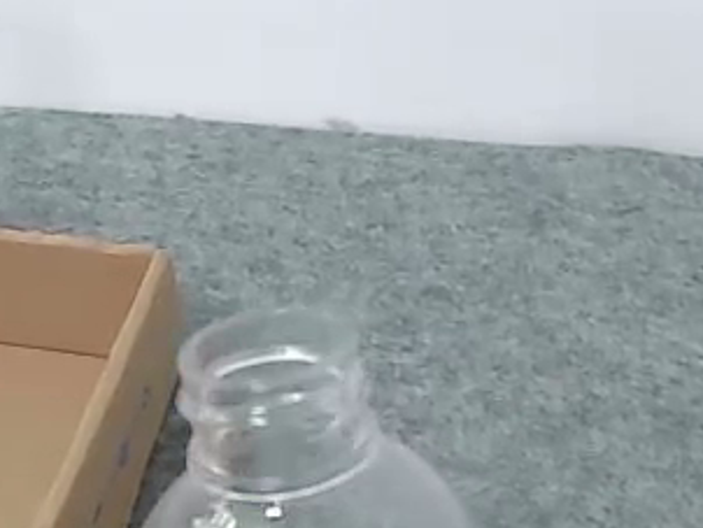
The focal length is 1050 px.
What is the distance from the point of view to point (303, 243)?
0.382 metres

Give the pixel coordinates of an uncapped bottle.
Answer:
(280,482)

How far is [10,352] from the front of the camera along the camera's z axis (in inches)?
13.50

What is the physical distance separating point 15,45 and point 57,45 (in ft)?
0.059

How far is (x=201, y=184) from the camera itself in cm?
40.6

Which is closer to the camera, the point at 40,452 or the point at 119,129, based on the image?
the point at 40,452

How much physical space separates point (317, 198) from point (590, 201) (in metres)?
0.103

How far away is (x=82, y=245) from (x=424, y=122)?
0.168 metres

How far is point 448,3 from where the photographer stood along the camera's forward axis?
0.403m

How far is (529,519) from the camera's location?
29.9 centimetres

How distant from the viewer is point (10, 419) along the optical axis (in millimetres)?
324

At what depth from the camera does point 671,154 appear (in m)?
0.422

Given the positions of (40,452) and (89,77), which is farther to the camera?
(89,77)

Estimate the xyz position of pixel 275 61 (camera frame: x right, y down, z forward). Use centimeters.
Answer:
(-3.0, -8.0, 42.6)

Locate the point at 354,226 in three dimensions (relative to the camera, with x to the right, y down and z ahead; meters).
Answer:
(0.001, -0.014, 0.389)

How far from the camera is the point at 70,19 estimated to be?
1.405 ft

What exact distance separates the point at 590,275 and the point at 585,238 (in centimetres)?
2.0
